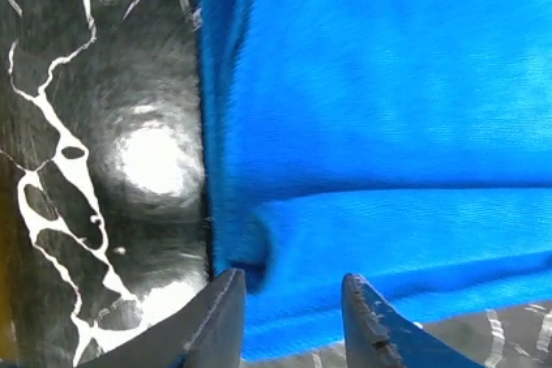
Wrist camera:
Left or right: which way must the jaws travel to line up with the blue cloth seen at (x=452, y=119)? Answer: Should be right.
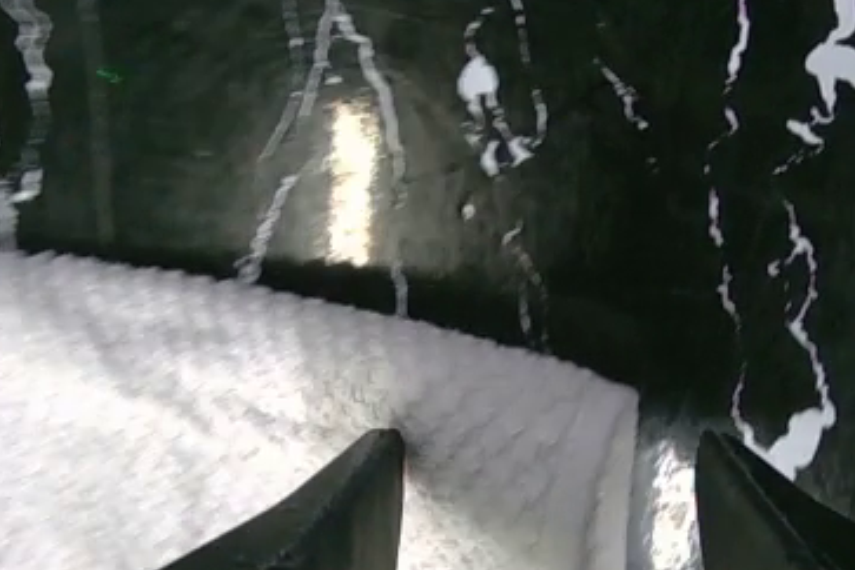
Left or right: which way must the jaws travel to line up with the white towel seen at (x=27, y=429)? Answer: Should be left.
